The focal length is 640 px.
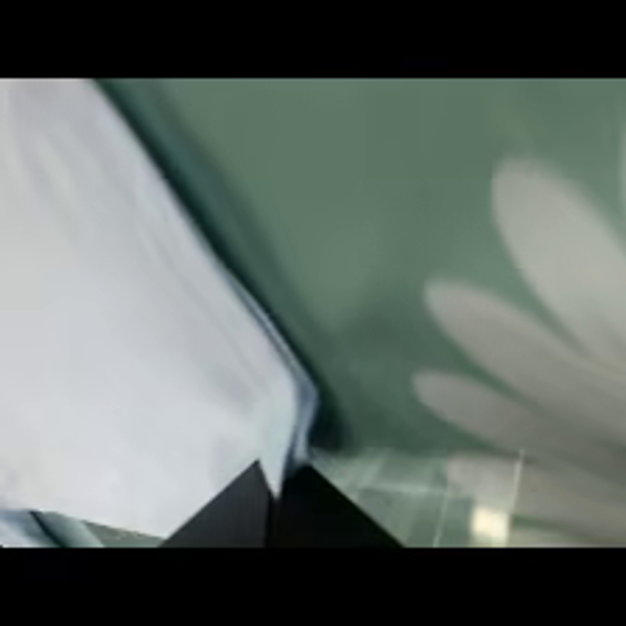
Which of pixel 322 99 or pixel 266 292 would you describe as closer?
pixel 322 99

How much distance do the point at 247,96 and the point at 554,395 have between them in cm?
7.9

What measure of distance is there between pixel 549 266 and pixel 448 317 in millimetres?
23

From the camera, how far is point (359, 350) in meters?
0.14

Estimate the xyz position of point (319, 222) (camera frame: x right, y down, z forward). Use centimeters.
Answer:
(0.9, -2.4, 12.3)

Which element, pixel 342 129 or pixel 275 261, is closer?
pixel 342 129

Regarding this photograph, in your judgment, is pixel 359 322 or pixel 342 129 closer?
pixel 342 129

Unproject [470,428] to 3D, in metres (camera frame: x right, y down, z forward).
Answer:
(0.043, 0.018, 0.140)

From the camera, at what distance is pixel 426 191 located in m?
0.10

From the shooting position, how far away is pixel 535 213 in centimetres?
9.8

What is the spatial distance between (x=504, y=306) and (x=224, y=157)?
6.1cm

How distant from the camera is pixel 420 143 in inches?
3.97

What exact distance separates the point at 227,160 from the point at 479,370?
65mm

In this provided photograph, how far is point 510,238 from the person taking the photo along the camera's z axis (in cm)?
10.3

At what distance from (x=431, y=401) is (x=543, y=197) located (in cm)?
5.8

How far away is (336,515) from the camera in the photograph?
14.6 cm

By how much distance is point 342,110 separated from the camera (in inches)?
4.06

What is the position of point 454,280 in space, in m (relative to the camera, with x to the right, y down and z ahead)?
(0.033, -0.012, 0.115)

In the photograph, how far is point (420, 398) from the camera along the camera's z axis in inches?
5.63

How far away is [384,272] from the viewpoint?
0.12m

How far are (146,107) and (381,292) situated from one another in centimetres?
6.2
